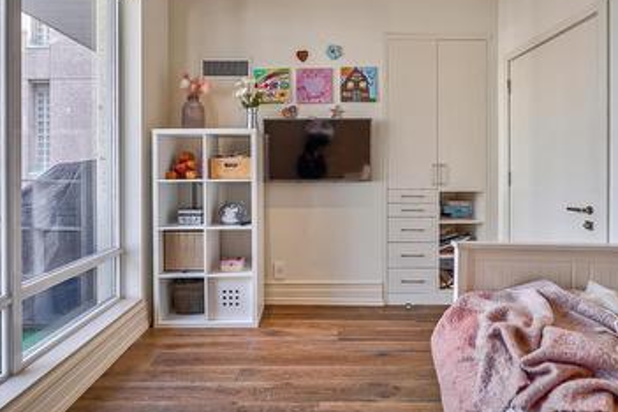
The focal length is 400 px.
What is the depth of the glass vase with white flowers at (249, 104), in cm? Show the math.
Endpoints: (241, 80), (258, 127)
Real span ≈ 38.8 cm
Span in pixels = √((258 − 241)² + (127 − 80)²) = 50 px
Distance = focal length × real span / span in pixels = 400 × 38.8 / 50 = 310.4 cm
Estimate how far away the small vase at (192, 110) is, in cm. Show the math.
Endpoints: (192, 95), (192, 128)
Real span ≈ 25.9 cm
Span in pixels = 128 − 95 = 33 px
Distance = focal length × real span / span in pixels = 400 × 25.9 / 33 = 313.9 cm
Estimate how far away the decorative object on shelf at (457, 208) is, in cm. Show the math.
Endpoints: (441, 210), (474, 209)
Real span ≈ 28.7 cm
Span in pixels = √((474 − 441)² + (210 − 209)²) = 33 px
Distance = focal length × real span / span in pixels = 400 × 28.7 / 33 = 347.9 cm
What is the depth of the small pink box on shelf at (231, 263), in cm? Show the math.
Endpoints: (219, 264), (247, 264)
Real span ≈ 20.8 cm
Span in pixels = 247 − 219 = 28 px
Distance = focal length × real span / span in pixels = 400 × 20.8 / 28 = 297.1 cm
